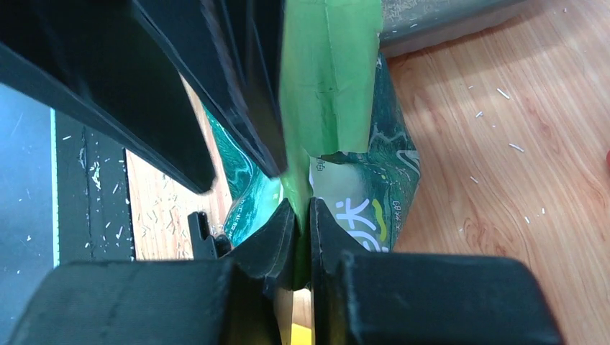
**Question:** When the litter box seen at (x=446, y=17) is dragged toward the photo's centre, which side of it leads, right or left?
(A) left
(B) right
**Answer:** A

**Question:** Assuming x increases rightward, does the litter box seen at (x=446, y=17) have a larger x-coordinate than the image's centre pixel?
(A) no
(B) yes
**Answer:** B

